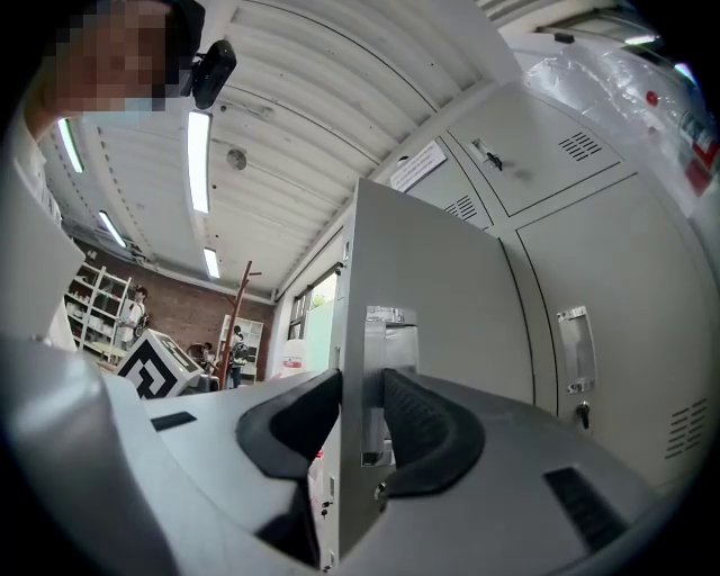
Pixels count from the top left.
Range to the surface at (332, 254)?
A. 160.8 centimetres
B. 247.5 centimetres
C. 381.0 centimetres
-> B.
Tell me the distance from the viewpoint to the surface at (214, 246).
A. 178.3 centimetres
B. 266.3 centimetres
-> B.
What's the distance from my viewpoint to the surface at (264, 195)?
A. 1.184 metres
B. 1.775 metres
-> B.
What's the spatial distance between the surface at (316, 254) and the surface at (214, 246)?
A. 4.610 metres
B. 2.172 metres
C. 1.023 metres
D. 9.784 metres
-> B.
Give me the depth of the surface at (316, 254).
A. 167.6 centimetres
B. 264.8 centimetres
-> B.
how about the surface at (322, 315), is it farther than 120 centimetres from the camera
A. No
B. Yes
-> B.
